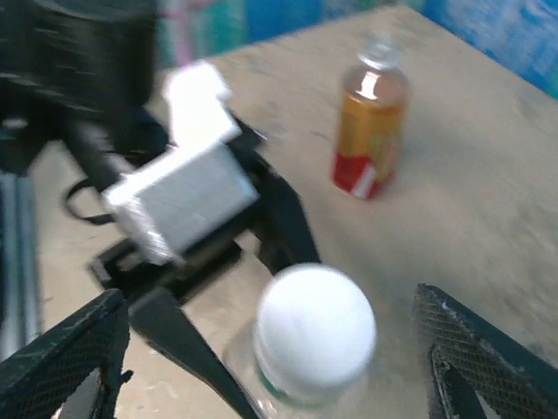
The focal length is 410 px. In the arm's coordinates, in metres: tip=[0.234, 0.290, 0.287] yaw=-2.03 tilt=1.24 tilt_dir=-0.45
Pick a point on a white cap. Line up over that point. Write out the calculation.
White cap: pixel (316, 328)
Where the gripper would land: (275, 360)
Offset right in the picture ≈ 0.013 m
Offset up in the picture ≈ 0.009 m
Picture right, in the arm's axes = (cos(yaw), sin(yaw)) = (cos(-2.03), sin(-2.03)) = (-0.443, -0.896)
Picture up, in the arm's axes = (-sin(yaw), cos(yaw)) = (0.896, -0.443)
Move = offset right × picture right + offset up × picture up = 0.013 × (-0.443, -0.896) + 0.009 × (0.896, -0.443) = (0.002, -0.016) m
Target = tip + move = (0.234, 0.290) + (0.002, -0.016) = (0.236, 0.274) m
Distance to move = √(0.002² + (-0.016)²) = 0.016 m
Already lined up (within 0.02 m)? 0.016 < 0.02, so yes
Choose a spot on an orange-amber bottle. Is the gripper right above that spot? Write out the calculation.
Orange-amber bottle: pixel (375, 87)
Where the gripper would land: (275, 360)
Offset right in the picture ≈ 0.092 m
Offset up in the picture ≈ 0.270 m
Picture right, in the arm's axes = (cos(yaw), sin(yaw)) = (cos(-2.03), sin(-2.03)) = (-0.443, -0.896)
Picture up, in the arm's axes = (-sin(yaw), cos(yaw)) = (0.896, -0.443)
Move = offset right × picture right + offset up × picture up = 0.092 × (-0.443, -0.896) + 0.270 × (0.896, -0.443) = (0.201, -0.202) m
Target = tip + move = (0.234, 0.290) + (0.201, -0.202) = (0.435, 0.088) m
Distance to move = √(0.201² + (-0.202)²) = 0.285 m
Lined up (within 0.02 m)? 0.285 ≥ 0.02, so no
